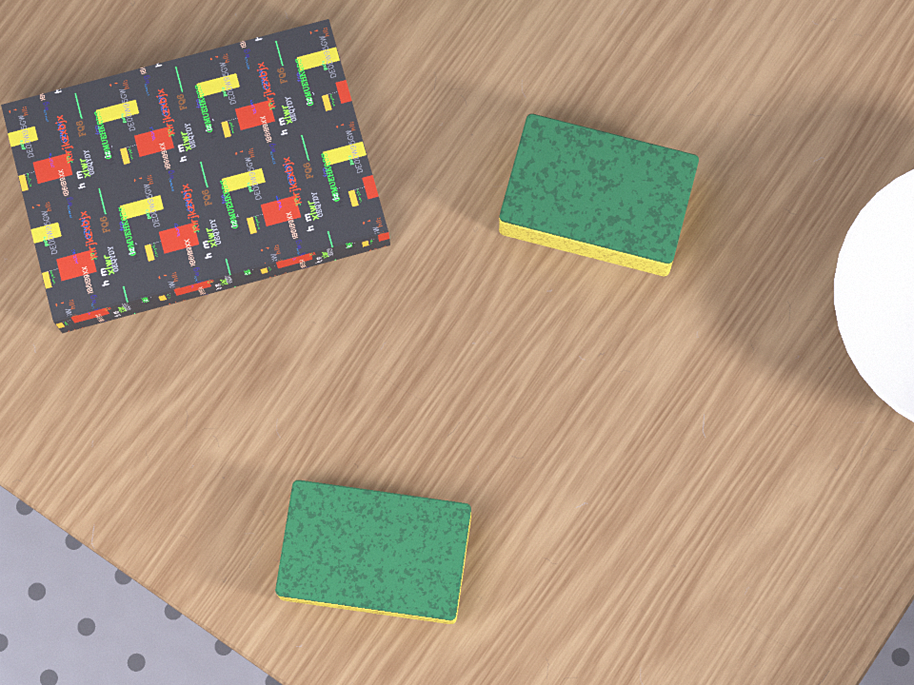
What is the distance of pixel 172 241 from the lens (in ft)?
4.478

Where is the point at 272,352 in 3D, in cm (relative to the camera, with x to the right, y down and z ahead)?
(-11.5, 0.6, 138.0)

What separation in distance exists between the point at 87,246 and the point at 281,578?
240 mm

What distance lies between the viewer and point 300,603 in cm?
134.3

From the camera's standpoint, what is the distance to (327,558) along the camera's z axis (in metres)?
1.322

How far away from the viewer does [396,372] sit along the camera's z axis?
137.6 centimetres

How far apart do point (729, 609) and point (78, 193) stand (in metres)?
0.477

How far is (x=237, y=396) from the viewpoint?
54.06 inches

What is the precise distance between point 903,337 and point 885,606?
0.552 feet

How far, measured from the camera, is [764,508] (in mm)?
1354

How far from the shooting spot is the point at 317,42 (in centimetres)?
139.5

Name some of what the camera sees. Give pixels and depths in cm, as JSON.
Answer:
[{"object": "book", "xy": [194, 176], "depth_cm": 137.5}]

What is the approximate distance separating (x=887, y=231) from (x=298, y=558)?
41.6 cm

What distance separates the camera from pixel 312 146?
137.9 centimetres

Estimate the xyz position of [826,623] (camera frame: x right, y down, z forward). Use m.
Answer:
(0.224, 0.171, 1.337)
